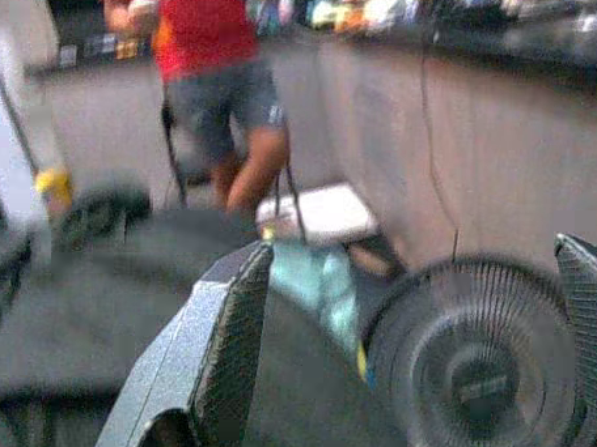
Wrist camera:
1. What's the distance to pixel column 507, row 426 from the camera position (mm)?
608 mm
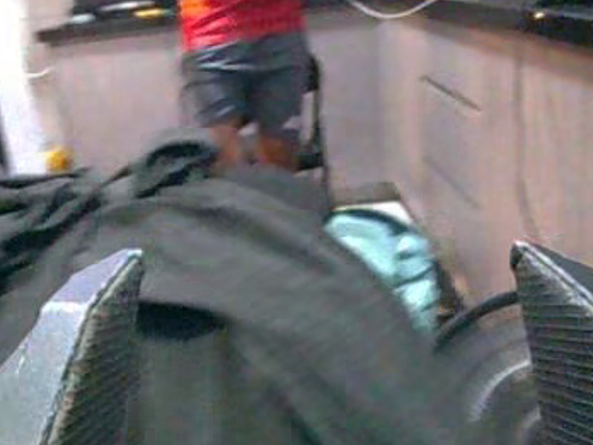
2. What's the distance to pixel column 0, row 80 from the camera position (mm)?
1150 mm
